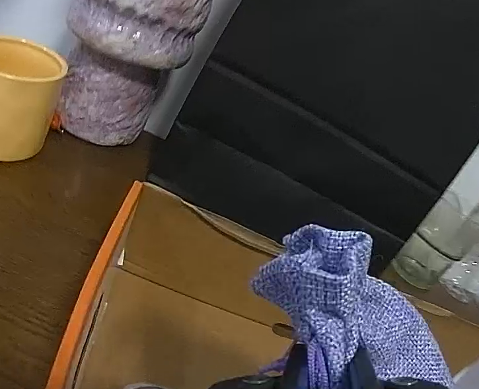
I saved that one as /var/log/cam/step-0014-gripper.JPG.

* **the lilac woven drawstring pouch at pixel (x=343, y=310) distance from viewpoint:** 5.3 inches.
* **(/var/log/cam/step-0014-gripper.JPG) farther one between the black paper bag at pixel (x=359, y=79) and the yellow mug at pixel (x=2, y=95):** The black paper bag.
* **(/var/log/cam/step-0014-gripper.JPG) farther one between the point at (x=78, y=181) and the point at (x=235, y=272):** The point at (x=78, y=181).
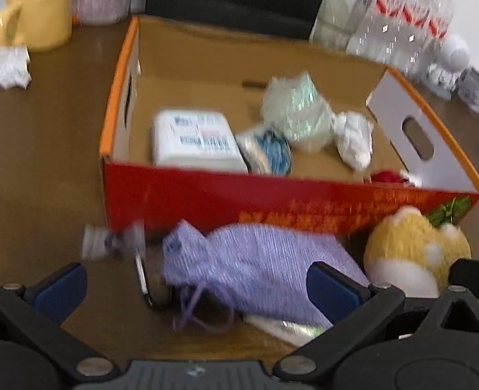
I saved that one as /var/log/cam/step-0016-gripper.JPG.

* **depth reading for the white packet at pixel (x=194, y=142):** 9.8 inches.
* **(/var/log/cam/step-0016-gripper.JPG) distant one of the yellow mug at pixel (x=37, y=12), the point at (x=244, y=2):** The point at (x=244, y=2).
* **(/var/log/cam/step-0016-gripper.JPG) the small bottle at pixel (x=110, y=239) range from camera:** 8.8 inches.
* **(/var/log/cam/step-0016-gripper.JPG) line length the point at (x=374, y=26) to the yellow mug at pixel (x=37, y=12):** 21.8 inches.
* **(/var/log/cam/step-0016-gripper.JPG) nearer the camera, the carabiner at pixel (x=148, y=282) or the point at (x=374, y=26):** The carabiner at pixel (x=148, y=282).
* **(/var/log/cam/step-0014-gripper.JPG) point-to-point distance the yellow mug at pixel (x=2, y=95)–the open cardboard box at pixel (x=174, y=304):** 8.3 inches.
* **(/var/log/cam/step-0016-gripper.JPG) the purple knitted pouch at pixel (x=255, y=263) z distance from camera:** 7.9 inches.
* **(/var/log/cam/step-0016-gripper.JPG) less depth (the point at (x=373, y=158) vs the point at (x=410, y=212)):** The point at (x=410, y=212).
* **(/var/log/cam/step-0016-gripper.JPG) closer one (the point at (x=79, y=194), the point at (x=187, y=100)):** The point at (x=79, y=194).
